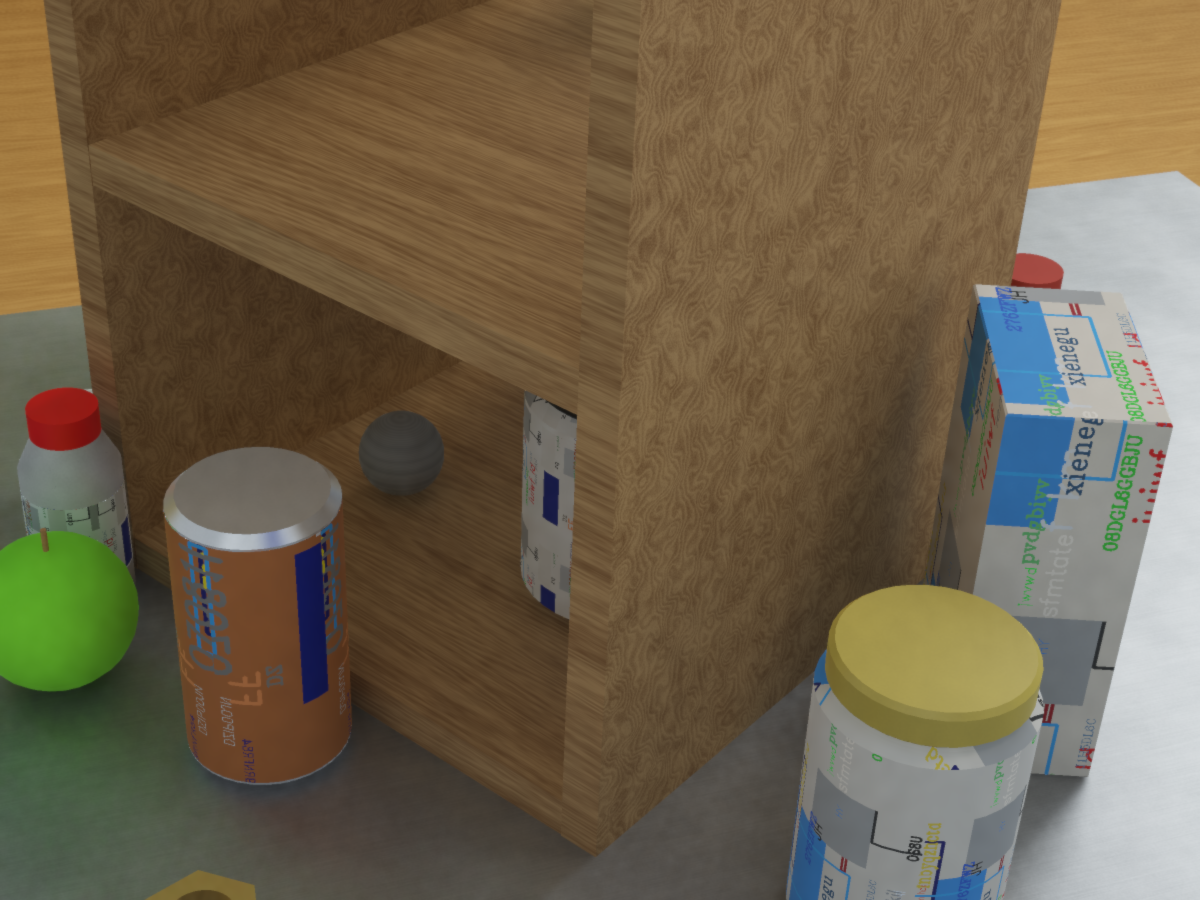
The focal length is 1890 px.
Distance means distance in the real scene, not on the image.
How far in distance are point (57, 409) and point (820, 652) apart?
341 millimetres

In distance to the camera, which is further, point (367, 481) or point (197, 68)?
point (367, 481)

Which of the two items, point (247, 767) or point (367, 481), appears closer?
point (247, 767)

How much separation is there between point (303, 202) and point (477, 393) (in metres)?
0.268

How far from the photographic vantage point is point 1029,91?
76.8 cm

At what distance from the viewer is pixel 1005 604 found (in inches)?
28.54

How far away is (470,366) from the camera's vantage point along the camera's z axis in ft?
3.256

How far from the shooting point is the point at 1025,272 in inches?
33.67

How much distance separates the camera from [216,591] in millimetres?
693

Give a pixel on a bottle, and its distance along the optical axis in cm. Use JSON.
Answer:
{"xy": [73, 472], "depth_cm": 79.8}

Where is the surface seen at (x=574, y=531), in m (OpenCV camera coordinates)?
(-0.009, 0.028, 0.652)

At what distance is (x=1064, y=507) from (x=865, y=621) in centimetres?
10.5

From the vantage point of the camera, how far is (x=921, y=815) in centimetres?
62.4

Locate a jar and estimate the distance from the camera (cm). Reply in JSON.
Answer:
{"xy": [916, 750], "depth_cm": 61.4}

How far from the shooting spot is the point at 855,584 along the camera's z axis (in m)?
0.821

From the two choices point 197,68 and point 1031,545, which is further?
point 197,68

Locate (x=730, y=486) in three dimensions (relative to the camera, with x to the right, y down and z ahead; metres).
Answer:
(0.048, 0.013, 0.694)

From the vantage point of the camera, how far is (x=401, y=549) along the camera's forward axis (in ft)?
2.803

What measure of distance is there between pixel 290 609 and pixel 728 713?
0.611 feet
